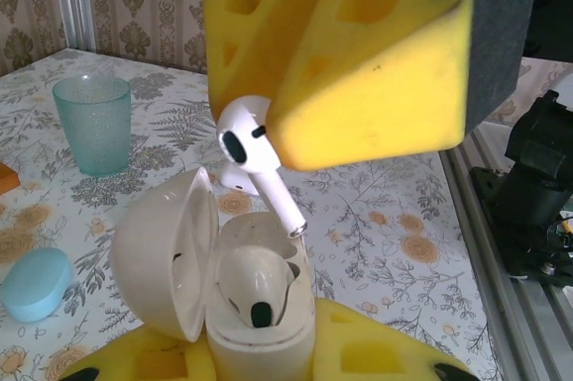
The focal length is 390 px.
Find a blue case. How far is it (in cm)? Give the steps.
Location: (35, 283)
Endpoints: (13, 267), (61, 300)
Span in the image = √((61 - 13)² + (300 - 267)²) = 58 px
True span ≈ 4.6 cm
Distance from the camera = focal length · true span / span in the image = 390 · 4.6 / 58 = 30.9 cm
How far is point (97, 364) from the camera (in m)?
0.063
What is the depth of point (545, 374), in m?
0.302
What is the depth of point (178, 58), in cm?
78.5
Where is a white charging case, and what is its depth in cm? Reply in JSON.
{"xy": [266, 364], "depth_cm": 6.3}
